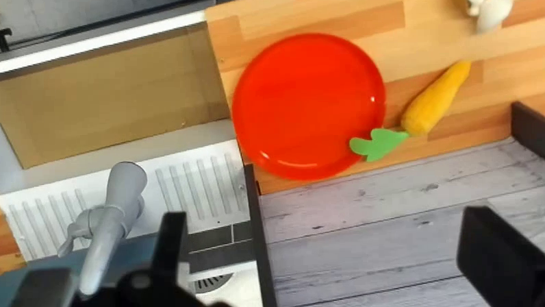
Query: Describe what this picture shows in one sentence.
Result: A toy kitchen seen from above, with a round plate and toy vegetables on a wood-patterned counter beside a pale sink with a grey faucet.
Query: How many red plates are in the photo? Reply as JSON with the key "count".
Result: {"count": 1}
Query: Please compare the faucet seen at column 107, row 233 and the spot at pixel column 480, row 55 and say which is nearer to the camera.
Result: The faucet seen at column 107, row 233
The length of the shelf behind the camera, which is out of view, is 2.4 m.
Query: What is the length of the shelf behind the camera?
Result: The shelf behind the camera is 2.4 m long.
Query: From this vantage point, how far off is the garlic-like white toy seen at column 487, row 5?
Result: 56.6cm
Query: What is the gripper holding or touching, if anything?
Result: The gripper does not appear to be holding or touching anything.
Query: am i right that the yellow carrot seen at column 434, row 101 is further from camera than the spot at pixel column 50, row 4
Result: No
